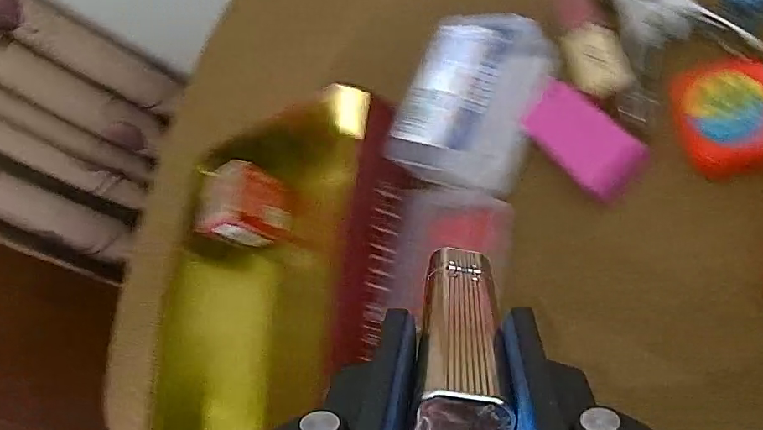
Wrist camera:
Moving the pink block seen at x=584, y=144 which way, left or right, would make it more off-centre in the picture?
Right
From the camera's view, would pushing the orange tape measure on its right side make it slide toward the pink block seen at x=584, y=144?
Yes
